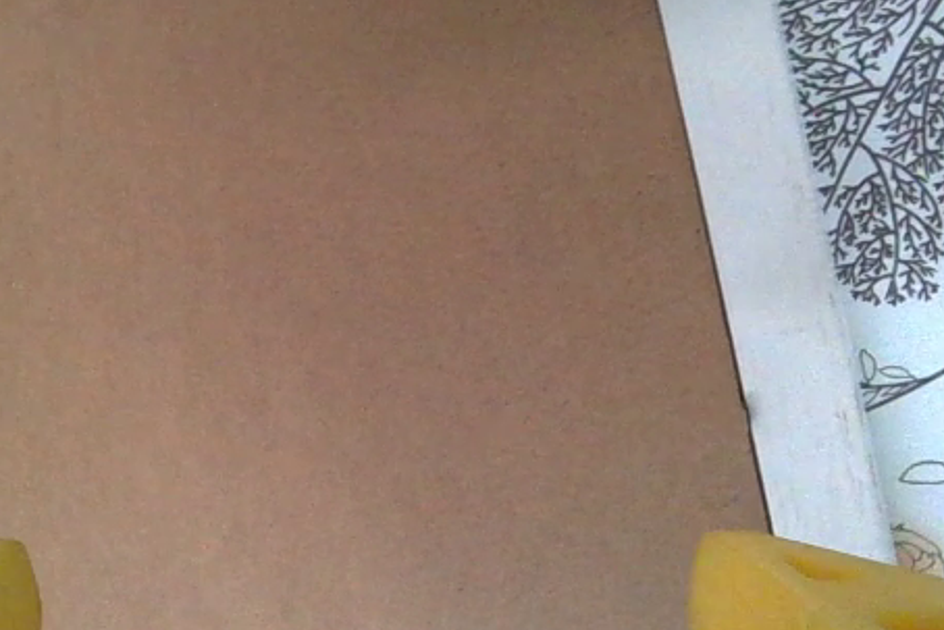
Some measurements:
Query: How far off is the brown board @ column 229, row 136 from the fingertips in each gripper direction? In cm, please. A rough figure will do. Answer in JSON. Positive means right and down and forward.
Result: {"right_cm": -3, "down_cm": -2, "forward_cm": 12}
